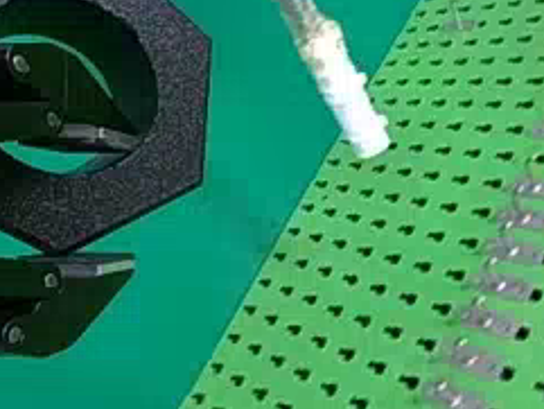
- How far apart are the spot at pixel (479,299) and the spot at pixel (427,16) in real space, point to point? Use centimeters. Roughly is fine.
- 64 centimeters
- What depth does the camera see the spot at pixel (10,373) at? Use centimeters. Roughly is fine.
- 61 centimeters
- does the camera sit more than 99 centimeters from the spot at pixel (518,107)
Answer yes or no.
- no
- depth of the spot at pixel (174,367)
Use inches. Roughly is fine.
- 30 inches
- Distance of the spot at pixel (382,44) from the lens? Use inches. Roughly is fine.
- 38 inches
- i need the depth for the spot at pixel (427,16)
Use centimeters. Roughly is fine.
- 97 centimeters
